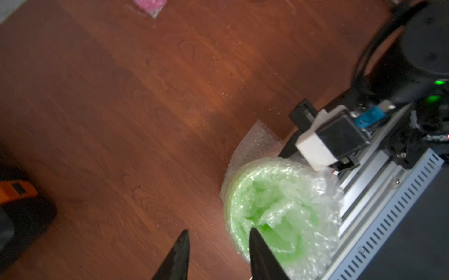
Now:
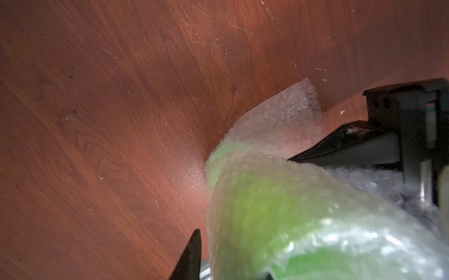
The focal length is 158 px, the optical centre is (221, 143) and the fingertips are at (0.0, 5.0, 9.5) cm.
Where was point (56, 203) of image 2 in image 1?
[133, 252]
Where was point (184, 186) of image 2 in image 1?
[211, 215]
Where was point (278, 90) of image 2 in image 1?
[250, 131]
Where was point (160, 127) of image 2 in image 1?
[186, 179]
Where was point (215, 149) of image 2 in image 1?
[223, 181]
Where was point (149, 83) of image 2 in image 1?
[175, 155]
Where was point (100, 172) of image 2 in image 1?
[156, 221]
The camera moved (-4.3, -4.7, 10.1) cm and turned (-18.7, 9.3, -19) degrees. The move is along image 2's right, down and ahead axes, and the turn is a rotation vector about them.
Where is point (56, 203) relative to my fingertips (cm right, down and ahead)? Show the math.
In image 1: (133, 252)
Lens distortion: small, but non-square pixels can throw off triangulation
Depth by eye ≈ 20.0 cm
Right of the camera ≈ -21.0 cm
Down from the camera ≈ 7.1 cm
From the fingertips = (right, down, depth) - fingertips = (-21.0, 7.1, 20.0) - (0.0, 5.0, 9.5) = (-21.0, 2.1, 10.5) cm
Between the fingers? no
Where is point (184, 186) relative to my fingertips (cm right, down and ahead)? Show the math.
In image 1: (211, 215)
Lens distortion: small
Without the rotation = (211, 215) rotated by (18.7, -9.3, 19) degrees = (173, 150)
Shift in y = 150 - 186 = -36 px
Pixels from centre = 150 - 143 = 7 px
Depth = (focal length * move down - pixels from centre * move ahead) / shift = (158 * (-4.7) - 7 * 10.1) / (-36) = (-742.6 - 70.7) / (-36) = -813.3 / (-36) = 22.6 cm
Right of the camera ≈ -5.2 cm
Down from the camera ≈ 5.7 cm
From the fingertips = (right, down, depth) - fingertips = (-5.2, 5.7, 22.6) - (0.0, 5.0, 9.5) = (-5.2, 0.7, 13.1) cm
Between the fingers? no
